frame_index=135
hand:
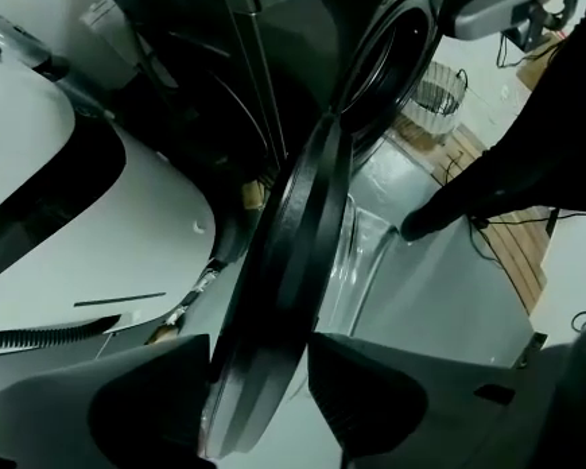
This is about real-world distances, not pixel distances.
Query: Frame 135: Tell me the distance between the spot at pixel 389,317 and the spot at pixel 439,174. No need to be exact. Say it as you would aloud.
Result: Sixty-seven centimetres.
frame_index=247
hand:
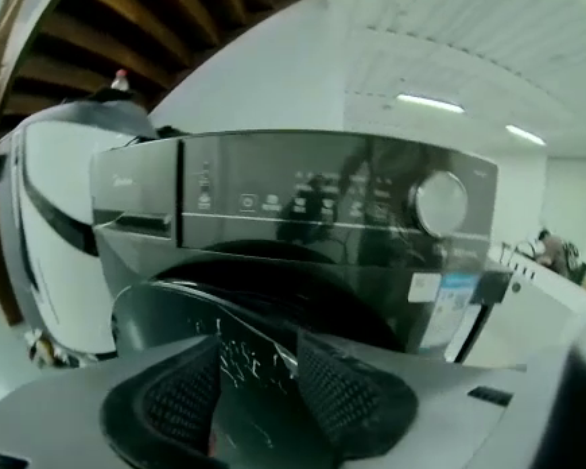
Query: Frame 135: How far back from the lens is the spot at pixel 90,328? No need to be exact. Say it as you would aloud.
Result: Twenty-seven centimetres.
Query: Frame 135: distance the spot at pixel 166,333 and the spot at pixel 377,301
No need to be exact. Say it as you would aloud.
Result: Eighty-eight centimetres.
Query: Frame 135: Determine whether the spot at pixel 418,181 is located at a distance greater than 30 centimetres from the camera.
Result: Yes.
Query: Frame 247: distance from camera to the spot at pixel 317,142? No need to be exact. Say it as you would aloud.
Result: Twenty centimetres.
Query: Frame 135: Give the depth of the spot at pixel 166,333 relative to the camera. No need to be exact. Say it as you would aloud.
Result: Seventy centimetres.
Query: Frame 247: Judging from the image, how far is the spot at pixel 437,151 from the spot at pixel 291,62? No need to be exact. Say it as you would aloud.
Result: One hundred eighty-six centimetres.
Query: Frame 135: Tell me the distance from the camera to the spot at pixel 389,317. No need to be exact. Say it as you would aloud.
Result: Seventy-seven centimetres.
